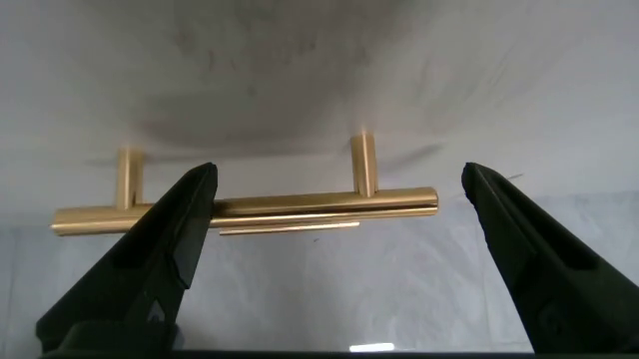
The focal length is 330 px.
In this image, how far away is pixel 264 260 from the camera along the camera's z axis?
533 mm

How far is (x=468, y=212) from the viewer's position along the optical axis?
0.560m

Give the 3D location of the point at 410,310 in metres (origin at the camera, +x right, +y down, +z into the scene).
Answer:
(0.151, 0.213, 0.533)

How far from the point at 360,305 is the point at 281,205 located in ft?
1.446

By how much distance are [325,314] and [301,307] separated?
41 millimetres

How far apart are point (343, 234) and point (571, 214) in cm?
39.8

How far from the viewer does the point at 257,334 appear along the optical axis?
0.516 meters

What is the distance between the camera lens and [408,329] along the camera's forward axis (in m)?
0.530

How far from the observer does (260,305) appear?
0.522 m

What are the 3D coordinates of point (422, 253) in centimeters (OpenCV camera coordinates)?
(17.4, 12.4, 54.6)

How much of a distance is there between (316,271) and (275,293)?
7.4cm

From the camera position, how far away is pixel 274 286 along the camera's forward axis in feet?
1.730

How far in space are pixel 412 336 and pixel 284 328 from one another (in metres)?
0.208

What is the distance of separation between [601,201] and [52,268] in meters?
0.933

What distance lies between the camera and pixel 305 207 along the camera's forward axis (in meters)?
0.143

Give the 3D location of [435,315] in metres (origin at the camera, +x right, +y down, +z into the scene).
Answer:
(0.192, 0.222, 0.534)

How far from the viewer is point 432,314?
0.534 metres

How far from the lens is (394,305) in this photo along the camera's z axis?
1.748ft
